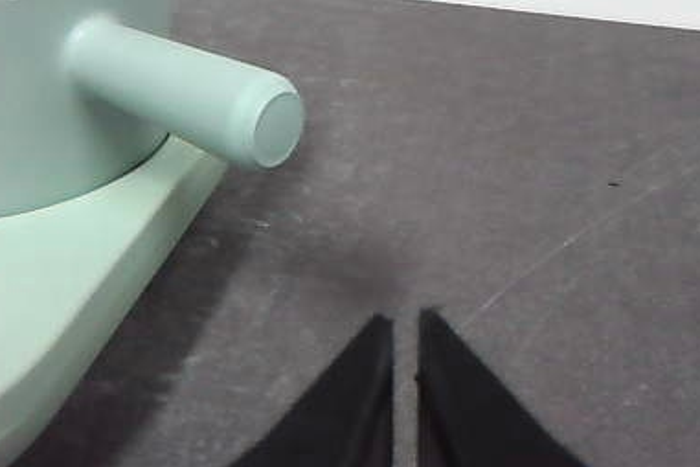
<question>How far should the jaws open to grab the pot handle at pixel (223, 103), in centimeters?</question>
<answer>Around 2.9 cm, I'd say.</answer>
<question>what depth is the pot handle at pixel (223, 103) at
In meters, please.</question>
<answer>Around 0.250 m.</answer>
